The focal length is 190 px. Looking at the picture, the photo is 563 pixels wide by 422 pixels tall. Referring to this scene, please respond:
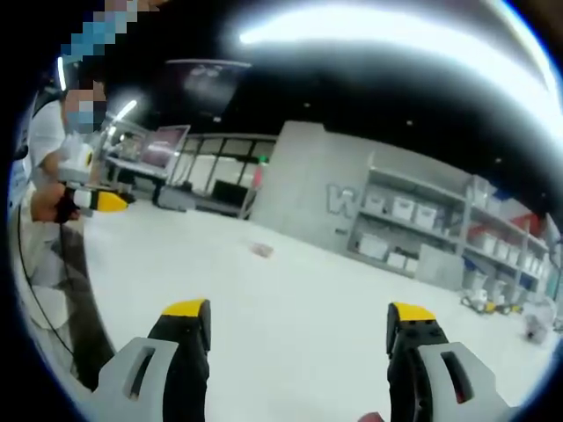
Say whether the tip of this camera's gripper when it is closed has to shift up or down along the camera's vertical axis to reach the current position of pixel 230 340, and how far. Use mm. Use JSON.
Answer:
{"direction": "down", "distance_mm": 69}

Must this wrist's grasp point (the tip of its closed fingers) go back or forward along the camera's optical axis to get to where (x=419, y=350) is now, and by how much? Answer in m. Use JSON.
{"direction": "back", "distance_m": 0.078}

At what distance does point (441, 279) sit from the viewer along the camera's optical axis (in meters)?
1.087

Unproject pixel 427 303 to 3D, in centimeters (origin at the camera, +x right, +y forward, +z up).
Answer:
(47.2, 47.7, -30.3)

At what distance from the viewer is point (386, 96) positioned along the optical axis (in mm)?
2246

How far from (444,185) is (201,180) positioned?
595.3 cm

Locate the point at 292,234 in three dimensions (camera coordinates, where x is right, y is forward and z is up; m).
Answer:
(-0.019, 3.784, -0.341)

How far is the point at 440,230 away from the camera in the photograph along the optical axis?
2.794 meters

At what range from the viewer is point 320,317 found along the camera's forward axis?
268 millimetres

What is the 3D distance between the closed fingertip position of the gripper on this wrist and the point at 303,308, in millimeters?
188

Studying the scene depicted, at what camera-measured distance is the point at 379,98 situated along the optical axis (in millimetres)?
2356

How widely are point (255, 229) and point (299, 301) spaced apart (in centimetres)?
85.9

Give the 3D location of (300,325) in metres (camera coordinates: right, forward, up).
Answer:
(0.010, 0.227, -0.150)

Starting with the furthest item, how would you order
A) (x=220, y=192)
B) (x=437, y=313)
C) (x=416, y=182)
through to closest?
(x=220, y=192)
(x=416, y=182)
(x=437, y=313)

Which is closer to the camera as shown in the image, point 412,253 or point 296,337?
point 296,337

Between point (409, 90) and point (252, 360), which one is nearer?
point (252, 360)

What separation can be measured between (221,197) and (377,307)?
429.8 centimetres

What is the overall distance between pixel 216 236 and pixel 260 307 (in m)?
0.384

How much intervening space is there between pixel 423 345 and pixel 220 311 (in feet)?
0.704

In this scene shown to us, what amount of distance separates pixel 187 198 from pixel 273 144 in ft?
8.980

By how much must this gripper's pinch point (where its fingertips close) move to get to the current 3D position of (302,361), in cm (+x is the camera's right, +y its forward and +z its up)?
(-0.2, 2.3, -9.4)

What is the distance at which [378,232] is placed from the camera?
10.667 feet

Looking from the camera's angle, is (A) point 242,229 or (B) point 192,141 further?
(B) point 192,141

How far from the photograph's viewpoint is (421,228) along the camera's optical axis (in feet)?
7.343

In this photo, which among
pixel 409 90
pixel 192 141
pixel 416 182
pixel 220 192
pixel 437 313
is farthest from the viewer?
pixel 192 141

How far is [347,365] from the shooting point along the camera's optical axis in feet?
0.509

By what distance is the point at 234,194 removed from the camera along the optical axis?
13.457 feet
